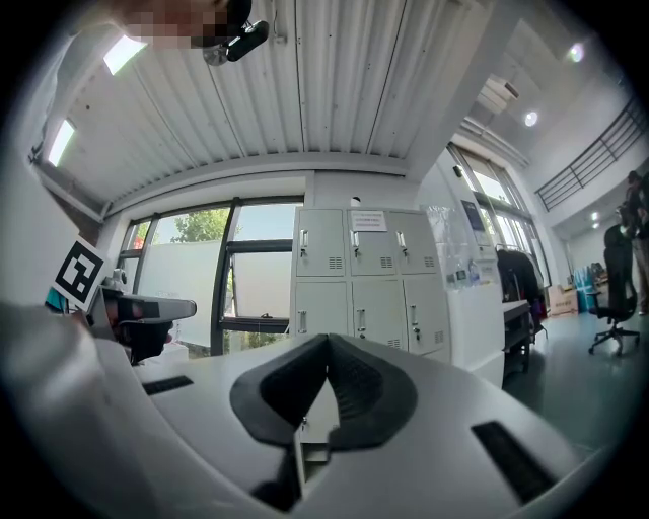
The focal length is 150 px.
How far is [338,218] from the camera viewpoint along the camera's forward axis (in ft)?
2.91

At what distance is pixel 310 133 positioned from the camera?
1.30 m

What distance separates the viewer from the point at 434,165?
66.83 inches

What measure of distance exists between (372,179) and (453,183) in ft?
4.05

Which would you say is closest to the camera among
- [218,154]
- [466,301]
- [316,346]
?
[316,346]

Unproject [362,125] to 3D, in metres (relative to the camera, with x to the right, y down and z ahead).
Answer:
(0.347, -1.336, 1.208)

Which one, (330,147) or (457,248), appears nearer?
(457,248)

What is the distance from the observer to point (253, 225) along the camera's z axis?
159.5cm

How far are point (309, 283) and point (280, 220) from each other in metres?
1.09

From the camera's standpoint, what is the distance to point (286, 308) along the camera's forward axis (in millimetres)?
1353

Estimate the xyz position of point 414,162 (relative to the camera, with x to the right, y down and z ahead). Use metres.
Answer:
(0.950, -1.067, 1.382)

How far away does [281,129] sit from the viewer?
1.21 meters

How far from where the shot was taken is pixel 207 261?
4.686 feet

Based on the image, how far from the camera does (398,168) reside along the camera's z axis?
1.48 meters

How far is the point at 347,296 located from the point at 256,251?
113.6 cm

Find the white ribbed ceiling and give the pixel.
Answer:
[305,92]

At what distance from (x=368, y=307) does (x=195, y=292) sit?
1.74 metres

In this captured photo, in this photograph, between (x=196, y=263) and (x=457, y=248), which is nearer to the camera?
(x=457, y=248)
